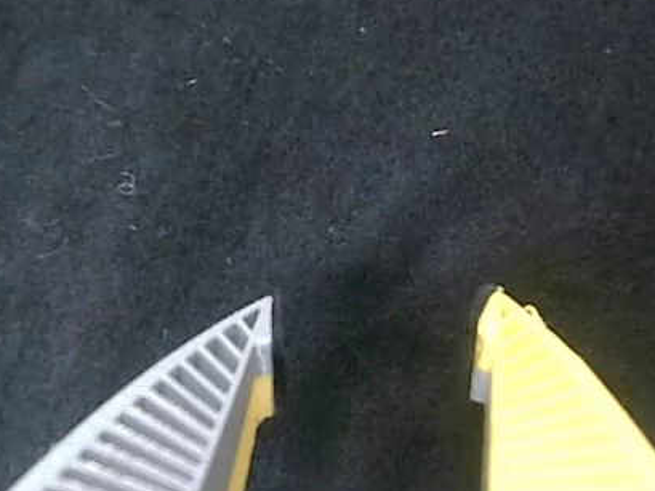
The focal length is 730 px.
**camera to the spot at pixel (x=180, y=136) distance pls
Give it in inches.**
5.9 inches.

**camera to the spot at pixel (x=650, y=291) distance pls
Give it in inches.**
6.1 inches.

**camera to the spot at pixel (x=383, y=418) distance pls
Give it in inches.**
5.9 inches.

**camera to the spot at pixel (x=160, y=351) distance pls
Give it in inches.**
5.8 inches.

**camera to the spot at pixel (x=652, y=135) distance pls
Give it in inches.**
6.1 inches.

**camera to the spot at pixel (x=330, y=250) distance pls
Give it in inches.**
5.9 inches.

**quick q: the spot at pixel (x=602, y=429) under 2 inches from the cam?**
No.

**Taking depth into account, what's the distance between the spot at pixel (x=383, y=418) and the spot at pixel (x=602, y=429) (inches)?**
2.2 inches.

